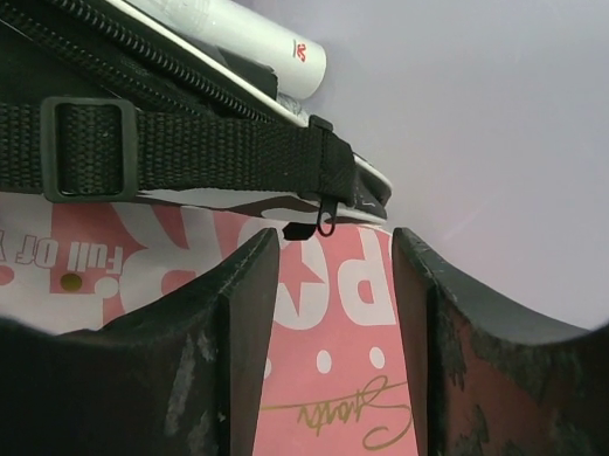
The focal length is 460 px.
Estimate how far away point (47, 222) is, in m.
0.268
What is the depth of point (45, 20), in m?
0.114
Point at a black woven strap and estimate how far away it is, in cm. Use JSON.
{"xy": [73, 151], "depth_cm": 10.4}
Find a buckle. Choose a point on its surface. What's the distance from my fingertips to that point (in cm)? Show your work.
Where the fingertips would meet: at (331, 240), depth ≈ 14.9 cm
Buckle: at (49, 105), depth ≈ 10.0 cm
Ahead = object depth − fingertip depth = 10.0 − 14.9 = -4.9 cm
Right of the fingertips ≈ -6.2 cm
Down from the fingertips ≈ -3.6 cm
Total distance = √(ahead² + right² + down²) = √((-4.9)² + (-6.2)² + (-3.6)²) = 8.7 cm
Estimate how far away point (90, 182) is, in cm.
10.6
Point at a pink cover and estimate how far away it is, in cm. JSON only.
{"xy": [60, 268], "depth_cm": 25.9}
